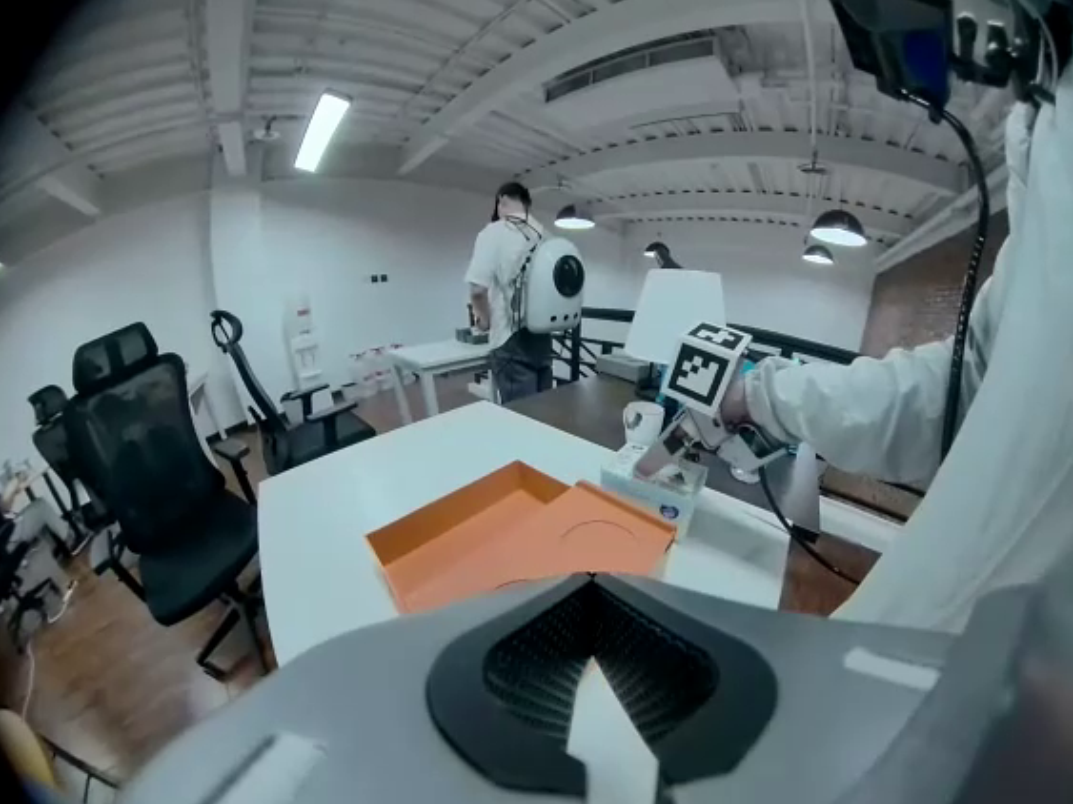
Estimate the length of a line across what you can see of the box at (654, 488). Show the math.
True span: about 13.2 cm
Endpoints: (602, 468), (697, 504)
Span in the image = sqrt((697 - 602)^2 + (504 - 468)^2) = 102 px
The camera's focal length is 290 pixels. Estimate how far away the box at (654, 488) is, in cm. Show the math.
Distance from the camera = focal length * true span / span in the image = 290 * 13.2 / 102 = 37.5 cm
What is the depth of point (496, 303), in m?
1.255
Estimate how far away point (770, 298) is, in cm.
333.8
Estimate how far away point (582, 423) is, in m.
0.714
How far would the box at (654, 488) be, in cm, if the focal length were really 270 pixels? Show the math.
Distance from the camera = focal length * true span / span in the image = 270 * 13.2 / 102 = 34.9 cm
